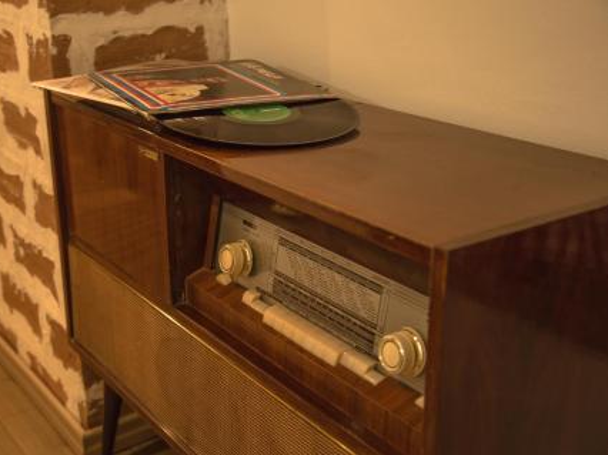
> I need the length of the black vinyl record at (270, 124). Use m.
About 0.28 m
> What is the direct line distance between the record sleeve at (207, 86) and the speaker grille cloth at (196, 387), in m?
About 0.46 m
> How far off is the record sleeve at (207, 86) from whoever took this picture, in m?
About 1.93 m
